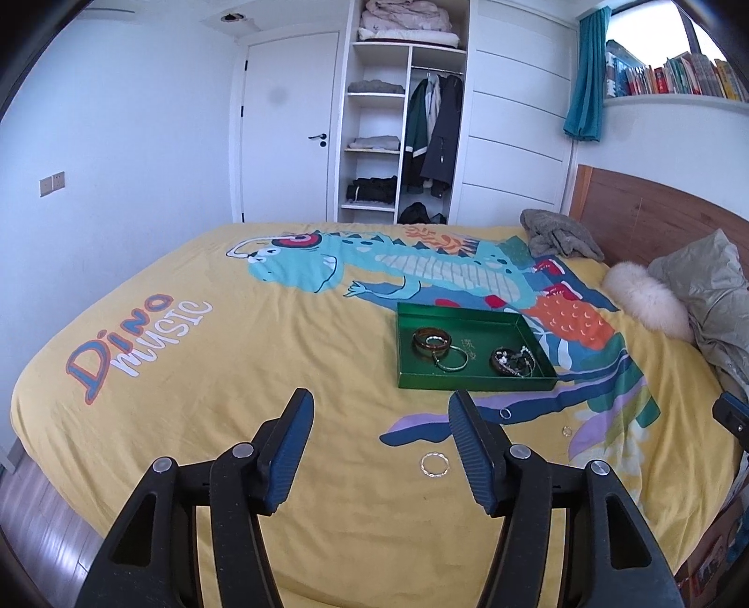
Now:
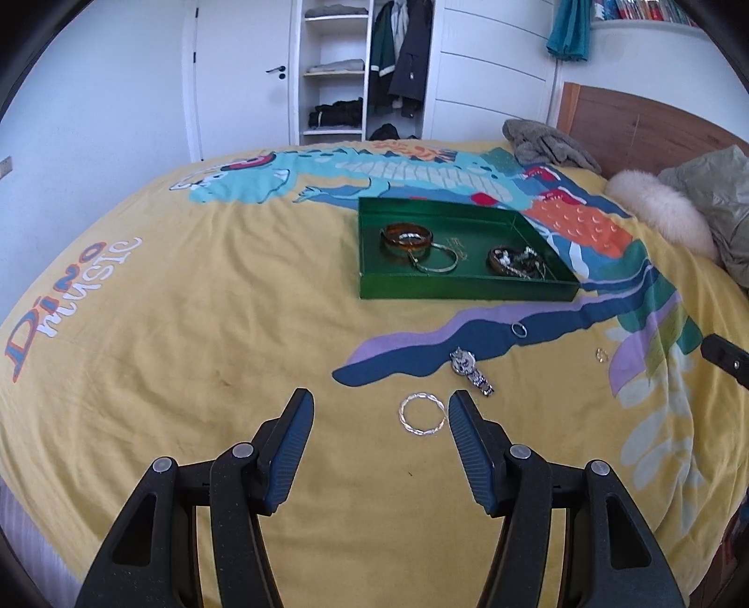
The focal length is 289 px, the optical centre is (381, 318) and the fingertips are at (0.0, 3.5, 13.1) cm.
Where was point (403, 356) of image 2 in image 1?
[425, 429]
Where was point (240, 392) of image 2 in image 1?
[318, 445]
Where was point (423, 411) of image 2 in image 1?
[435, 463]
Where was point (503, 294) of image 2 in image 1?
[498, 387]
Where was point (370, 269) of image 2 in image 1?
[405, 367]
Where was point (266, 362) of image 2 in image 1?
[334, 426]
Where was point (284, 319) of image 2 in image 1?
[345, 397]
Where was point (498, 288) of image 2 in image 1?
[494, 383]
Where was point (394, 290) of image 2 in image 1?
[422, 383]
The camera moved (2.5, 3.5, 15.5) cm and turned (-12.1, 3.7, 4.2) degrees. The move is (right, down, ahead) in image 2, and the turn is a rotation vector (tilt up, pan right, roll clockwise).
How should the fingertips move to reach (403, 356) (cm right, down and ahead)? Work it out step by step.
Same point in image 1: (425, 429)
Lens distortion: small
With the camera's turn undone = (425, 429) rotated by (12.1, -3.7, -4.2) degrees = (410, 360)
Shift in x = 410 - 403 = 7 px, too small to triangulate
Depth ~ 26.9 cm
Right of the camera = (x - centre x) * depth / focal length = (403 - 381) * 26.9 / 289 = 2.0 cm
Down from the camera = (y - centre y) * depth / focal length = (356 - 318) * 26.9 / 289 = 3.5 cm
Offset = (right, down, depth) - fingertips = (2.0, 3.5, 26.9) - (0.0, 3.5, 13.1) = (2.0, 0.0, 13.8) cm
Between the fingers? no
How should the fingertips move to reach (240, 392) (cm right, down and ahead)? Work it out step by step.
Same point in image 1: (318, 445)
Lens distortion: too large to triangulate
Depth ~ 22.8 cm
Right of the camera ~ -12.4 cm
Down from the camera ~ 6.5 cm
Offset = (right, down, depth) - fingertips = (-12.4, 6.5, 22.8) - (0.0, 3.5, 13.1) = (-12.4, 3.0, 9.7) cm
Between the fingers? no
